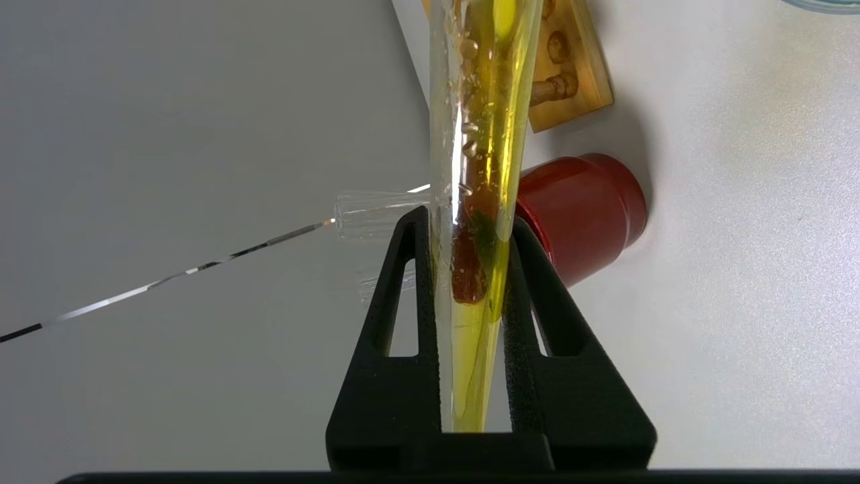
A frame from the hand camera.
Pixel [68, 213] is 32.2 centimeters above the table.
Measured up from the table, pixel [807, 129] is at 0.0 centimeters.
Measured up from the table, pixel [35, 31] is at 29.2 centimeters.
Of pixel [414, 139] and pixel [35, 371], pixel [35, 371] is higher.
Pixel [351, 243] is 12.6 centimeters above the table.
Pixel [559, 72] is 1.6 centimeters above the table.
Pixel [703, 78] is 0.0 centimeters above the table.
